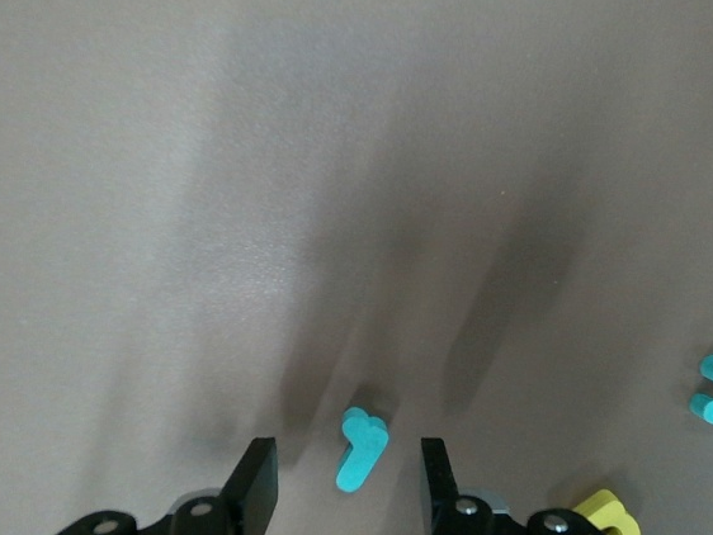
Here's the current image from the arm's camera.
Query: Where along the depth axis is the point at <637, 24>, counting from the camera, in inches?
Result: Its depth is about 6.1 in.
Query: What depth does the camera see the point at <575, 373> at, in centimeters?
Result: 16.9 cm from the camera.
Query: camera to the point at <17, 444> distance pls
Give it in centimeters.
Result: I'd estimate 16.5 cm.
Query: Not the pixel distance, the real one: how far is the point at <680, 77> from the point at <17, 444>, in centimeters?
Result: Best guess: 24.9 cm.
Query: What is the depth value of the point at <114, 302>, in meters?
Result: Looks like 0.160 m.
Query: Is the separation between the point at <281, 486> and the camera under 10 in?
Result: Yes.
